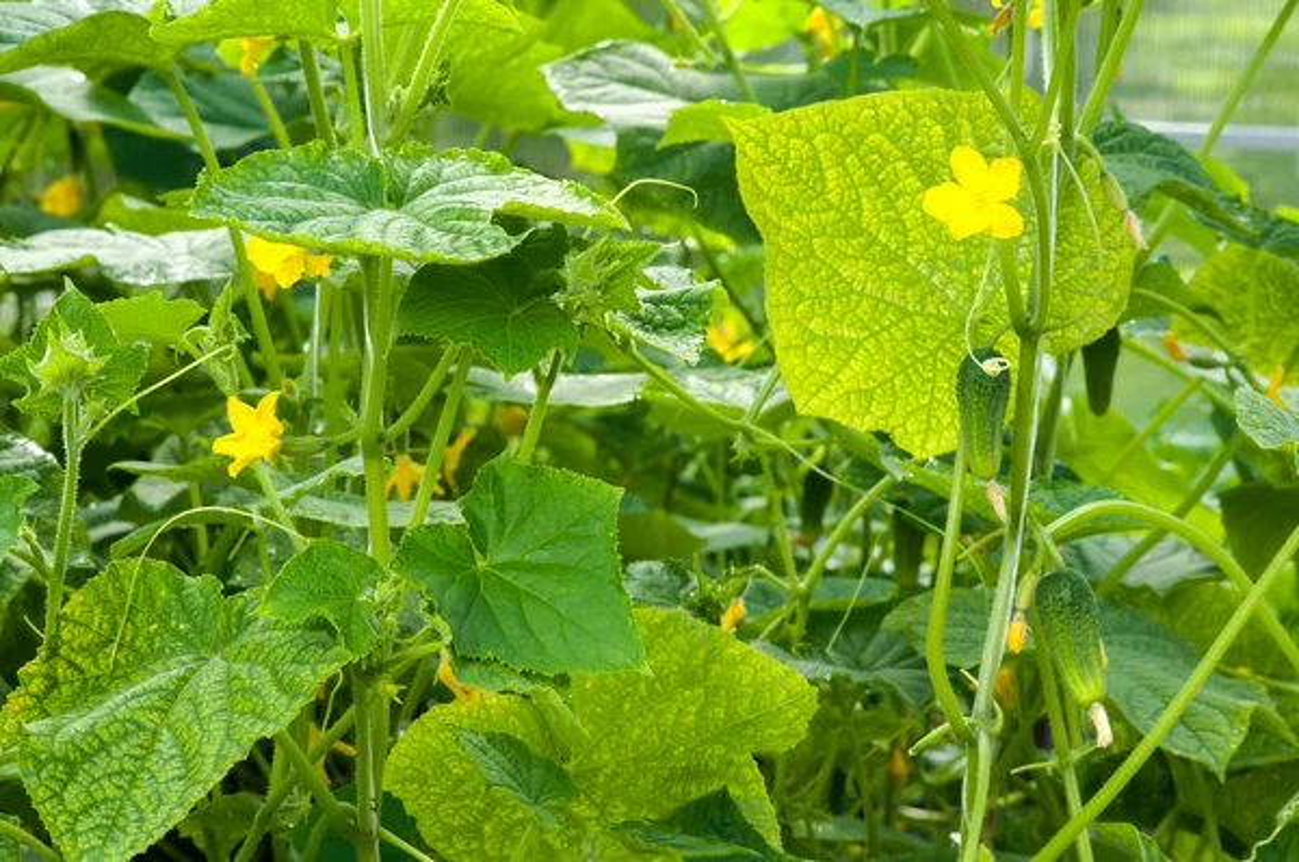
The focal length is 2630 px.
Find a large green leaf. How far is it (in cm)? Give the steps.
Pixel: (392, 200)
Endpoints: (198, 196), (622, 217)
Size in the image = √((622 − 198)² + (217 − 196)²) = 425 px
Physical size ≈ 18.4 cm
Distance = focal length × physical size / size in the image = 2630 × 18.4 / 425 = 113.9 cm
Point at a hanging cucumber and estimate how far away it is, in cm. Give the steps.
Pixel: (1074, 642)
Endpoints: (1057, 570), (1105, 746)
Size in the image = √((1105 − 1057)² + (746 − 570)²) = 182 px
Physical size ≈ 7.9 cm
Distance = focal length × physical size / size in the image = 2630 × 7.9 / 182 = 114.2 cm
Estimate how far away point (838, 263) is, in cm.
132.9
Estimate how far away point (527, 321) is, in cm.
120.8
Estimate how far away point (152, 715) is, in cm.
115.0
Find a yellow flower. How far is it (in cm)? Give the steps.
Pixel: (979, 196)
Endpoints: (925, 204), (1018, 189)
Size in the image = √((1018 − 925)² + (204 − 189)²) = 94 px
Physical size ≈ 4.2 cm
Distance = focal length × physical size / size in the image = 2630 × 4.2 / 94 = 117.5 cm
